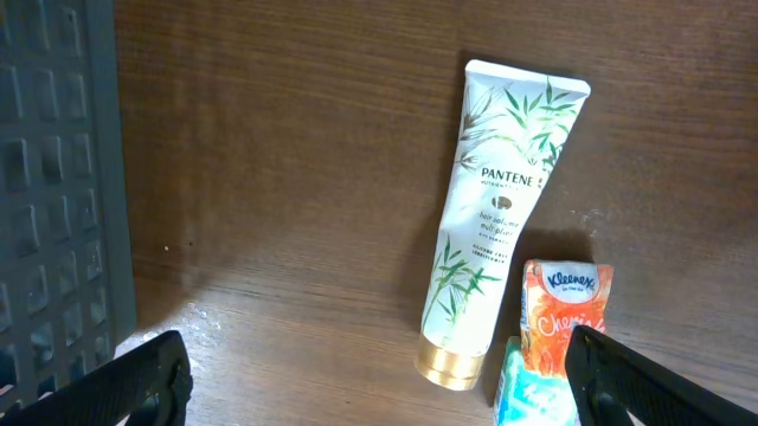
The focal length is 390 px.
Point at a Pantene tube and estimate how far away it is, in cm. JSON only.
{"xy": [522, 104], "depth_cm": 23.4}
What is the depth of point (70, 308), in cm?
24.9
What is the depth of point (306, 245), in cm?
29.9
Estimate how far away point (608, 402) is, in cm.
8.0
